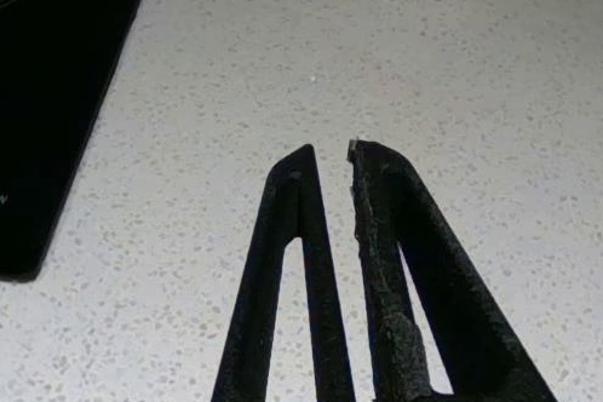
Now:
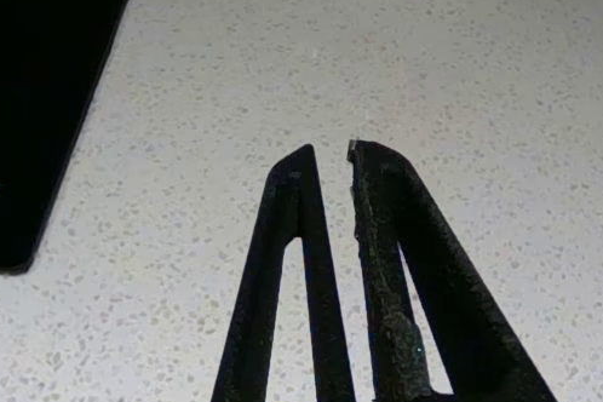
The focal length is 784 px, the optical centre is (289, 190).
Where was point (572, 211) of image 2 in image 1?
[562, 221]
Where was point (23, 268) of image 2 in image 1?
[31, 275]
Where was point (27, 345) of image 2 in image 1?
[34, 349]
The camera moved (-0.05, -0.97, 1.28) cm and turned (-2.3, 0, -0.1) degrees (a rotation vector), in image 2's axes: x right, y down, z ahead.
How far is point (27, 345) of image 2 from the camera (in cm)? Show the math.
Match in image 1: (34, 349)
Lens distortion: small
Without the rotation = (34, 349) rotated by (2.3, 0, 0.1) degrees = (36, 316)
Parallax in y = 316 - 345 = -29 px
Pixels from centre = 316 - 190 = 126 px
Depth = (focal length * move down - pixels from centre * move ahead) / parallax = (784 * (-0.97) - 126 * 1.28) / (-29) = (-760.48 - 161.28) / (-29) = -921.76 / (-29) = 31.8 cm
